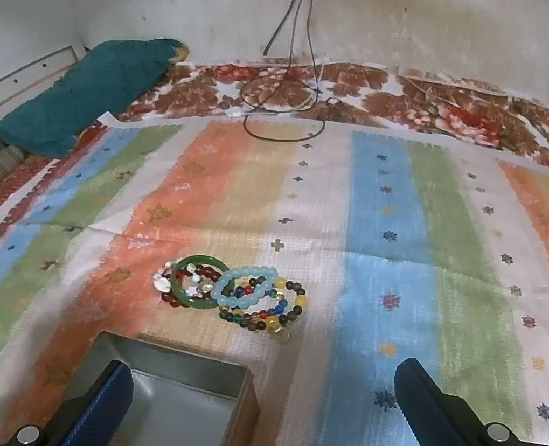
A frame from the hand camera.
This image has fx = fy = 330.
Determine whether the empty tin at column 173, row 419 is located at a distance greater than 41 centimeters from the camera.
No
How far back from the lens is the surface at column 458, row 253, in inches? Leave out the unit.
16.0
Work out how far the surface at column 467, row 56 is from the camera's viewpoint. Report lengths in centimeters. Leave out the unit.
82.1
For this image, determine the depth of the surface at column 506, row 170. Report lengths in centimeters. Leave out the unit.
60.4
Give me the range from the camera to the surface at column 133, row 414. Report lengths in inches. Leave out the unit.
9.8
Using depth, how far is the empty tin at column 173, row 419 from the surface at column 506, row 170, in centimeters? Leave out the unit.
76.8
